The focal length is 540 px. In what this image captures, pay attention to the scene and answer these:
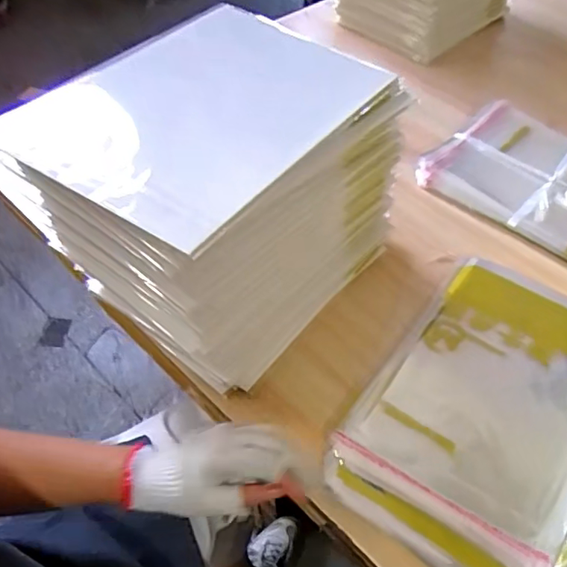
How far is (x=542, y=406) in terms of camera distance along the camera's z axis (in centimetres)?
53.8

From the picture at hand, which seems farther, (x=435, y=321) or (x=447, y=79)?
(x=447, y=79)

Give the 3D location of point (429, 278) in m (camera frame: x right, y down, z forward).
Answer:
(0.186, -0.004, 0.681)

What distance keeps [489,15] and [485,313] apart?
680mm

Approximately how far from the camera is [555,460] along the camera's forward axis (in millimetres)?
494

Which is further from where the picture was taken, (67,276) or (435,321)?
(67,276)

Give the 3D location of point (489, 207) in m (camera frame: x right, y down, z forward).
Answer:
(0.287, -0.104, 0.753)

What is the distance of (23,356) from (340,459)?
4.209 ft

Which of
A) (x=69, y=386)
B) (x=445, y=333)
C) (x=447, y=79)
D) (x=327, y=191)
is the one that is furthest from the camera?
(x=69, y=386)

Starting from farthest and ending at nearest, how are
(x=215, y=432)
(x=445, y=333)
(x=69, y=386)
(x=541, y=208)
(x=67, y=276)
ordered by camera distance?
(x=67, y=276) → (x=69, y=386) → (x=541, y=208) → (x=445, y=333) → (x=215, y=432)

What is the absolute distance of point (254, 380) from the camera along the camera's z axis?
57.0 cm

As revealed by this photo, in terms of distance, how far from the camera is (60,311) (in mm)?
1608

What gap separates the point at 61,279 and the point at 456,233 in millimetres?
1254

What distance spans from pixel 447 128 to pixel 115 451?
0.745 meters

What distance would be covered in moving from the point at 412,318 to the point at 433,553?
0.270 meters

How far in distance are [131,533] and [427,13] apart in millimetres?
912

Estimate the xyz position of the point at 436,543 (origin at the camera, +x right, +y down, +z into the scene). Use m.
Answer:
(0.142, 0.243, 0.469)

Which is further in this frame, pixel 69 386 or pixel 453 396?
pixel 69 386

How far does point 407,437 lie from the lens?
53.7cm

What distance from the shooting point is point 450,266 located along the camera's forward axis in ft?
2.274

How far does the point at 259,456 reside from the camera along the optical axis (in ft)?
1.438

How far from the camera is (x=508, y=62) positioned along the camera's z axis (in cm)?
98.1

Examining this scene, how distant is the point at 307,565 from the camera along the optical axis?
38.05 inches
